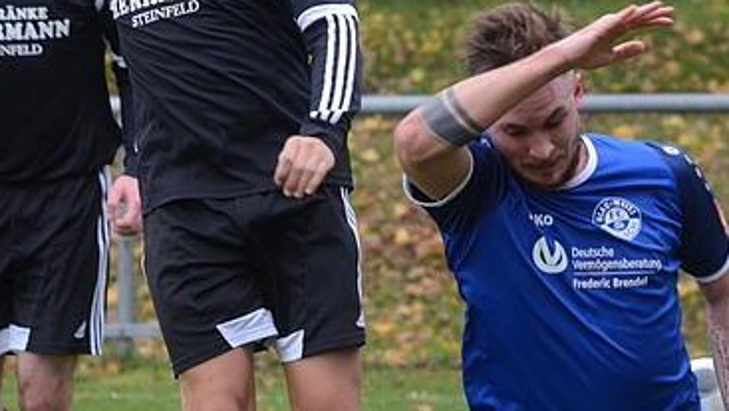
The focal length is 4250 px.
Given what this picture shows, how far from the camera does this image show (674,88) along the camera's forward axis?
33.5 m

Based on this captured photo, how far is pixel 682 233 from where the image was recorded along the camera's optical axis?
30.7 ft

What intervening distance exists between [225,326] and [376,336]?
14.4 meters

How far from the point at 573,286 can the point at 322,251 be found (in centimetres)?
134

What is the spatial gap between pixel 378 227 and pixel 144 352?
4276 millimetres

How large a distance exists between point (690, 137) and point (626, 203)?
2089 centimetres

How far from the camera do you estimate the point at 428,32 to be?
119 ft

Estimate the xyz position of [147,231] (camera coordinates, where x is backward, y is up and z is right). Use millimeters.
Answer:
(-10517, -64, -535)

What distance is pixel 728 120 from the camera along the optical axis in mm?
30863

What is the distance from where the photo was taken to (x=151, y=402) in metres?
20.6

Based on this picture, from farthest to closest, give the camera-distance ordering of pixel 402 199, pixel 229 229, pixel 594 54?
1. pixel 402 199
2. pixel 229 229
3. pixel 594 54

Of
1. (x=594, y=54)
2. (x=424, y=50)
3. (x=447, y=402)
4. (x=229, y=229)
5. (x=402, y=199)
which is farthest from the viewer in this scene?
(x=424, y=50)

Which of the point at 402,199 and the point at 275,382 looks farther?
the point at 402,199

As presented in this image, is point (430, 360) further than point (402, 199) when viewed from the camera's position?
No

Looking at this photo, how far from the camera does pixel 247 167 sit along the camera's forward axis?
10.3m

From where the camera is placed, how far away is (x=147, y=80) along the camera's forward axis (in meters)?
10.5

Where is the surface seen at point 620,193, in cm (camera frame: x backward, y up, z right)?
(-922, 3, 56)

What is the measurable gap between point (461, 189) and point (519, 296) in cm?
27

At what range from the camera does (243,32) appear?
10405mm

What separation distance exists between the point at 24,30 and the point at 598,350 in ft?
10.7

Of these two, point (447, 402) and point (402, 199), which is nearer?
point (447, 402)

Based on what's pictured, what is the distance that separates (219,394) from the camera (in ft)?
33.5

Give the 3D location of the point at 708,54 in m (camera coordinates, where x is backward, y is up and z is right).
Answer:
(-34.62, 1.23, 2.80)
